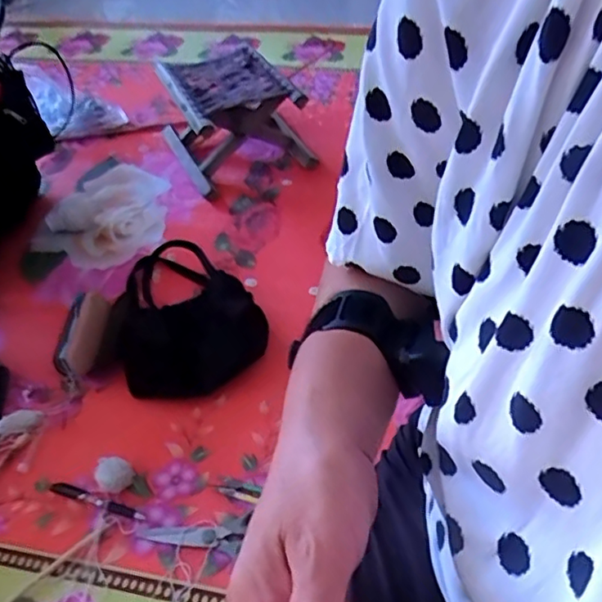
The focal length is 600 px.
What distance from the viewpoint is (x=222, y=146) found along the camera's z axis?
3.920 feet

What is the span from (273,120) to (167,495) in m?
0.805

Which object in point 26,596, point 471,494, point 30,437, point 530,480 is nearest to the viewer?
point 530,480

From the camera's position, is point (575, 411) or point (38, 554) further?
point (38, 554)

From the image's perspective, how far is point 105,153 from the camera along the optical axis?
1.270 m

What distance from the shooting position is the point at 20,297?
97.5 cm

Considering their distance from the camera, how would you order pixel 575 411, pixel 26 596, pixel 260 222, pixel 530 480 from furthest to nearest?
1. pixel 260 222
2. pixel 26 596
3. pixel 530 480
4. pixel 575 411

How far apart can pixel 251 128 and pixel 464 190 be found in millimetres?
968

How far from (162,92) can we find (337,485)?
1.359 m

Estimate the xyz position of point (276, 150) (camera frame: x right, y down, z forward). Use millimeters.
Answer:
(-51, -318, 1270)

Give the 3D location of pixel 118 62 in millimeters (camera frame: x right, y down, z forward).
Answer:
(-481, -628, 1579)

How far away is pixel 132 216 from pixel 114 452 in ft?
1.718

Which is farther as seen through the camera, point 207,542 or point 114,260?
point 114,260

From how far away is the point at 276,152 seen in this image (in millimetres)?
1271

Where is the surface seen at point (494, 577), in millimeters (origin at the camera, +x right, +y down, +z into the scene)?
(82, 117, 254)

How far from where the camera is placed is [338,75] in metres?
1.553

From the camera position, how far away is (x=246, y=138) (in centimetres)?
120.3

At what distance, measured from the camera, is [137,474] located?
2.529ft

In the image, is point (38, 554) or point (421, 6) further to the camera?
point (38, 554)

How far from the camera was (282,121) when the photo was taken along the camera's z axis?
1.286 m

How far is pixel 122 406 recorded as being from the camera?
845 mm

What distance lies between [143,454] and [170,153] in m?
0.693

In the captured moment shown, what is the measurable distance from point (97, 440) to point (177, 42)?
1.267m
